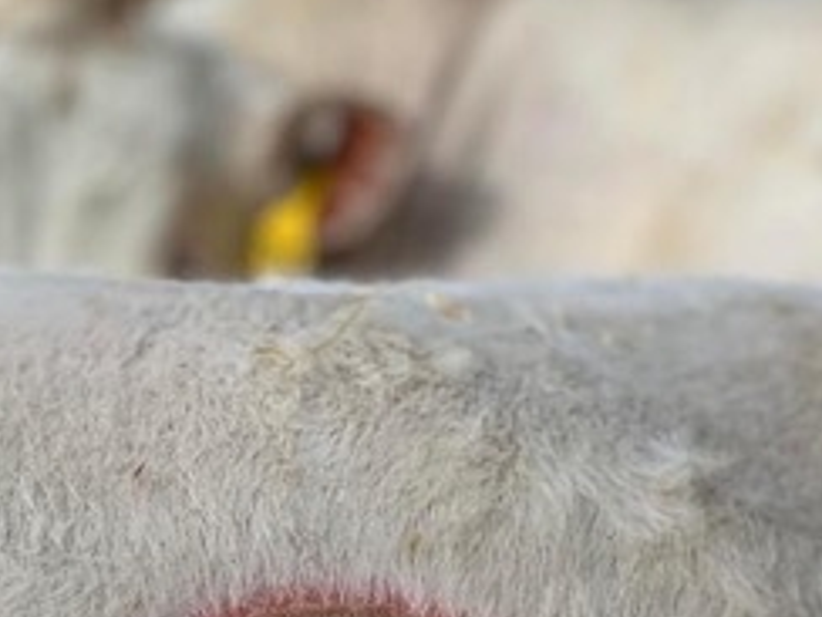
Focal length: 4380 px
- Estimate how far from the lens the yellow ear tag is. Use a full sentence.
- Relative to the camera, the yellow ear tag sits at a depth of 227 centimetres.
